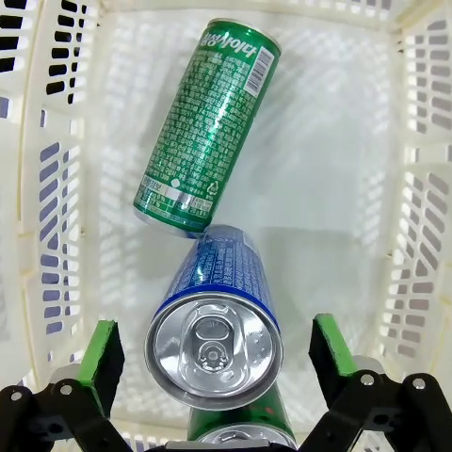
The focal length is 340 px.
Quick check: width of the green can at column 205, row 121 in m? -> The real width of the green can at column 205, row 121 is roughly 0.048 m.
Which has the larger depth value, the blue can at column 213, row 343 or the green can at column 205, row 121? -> Of the two, the blue can at column 213, row 343 and the green can at column 205, row 121, the farther is the green can.
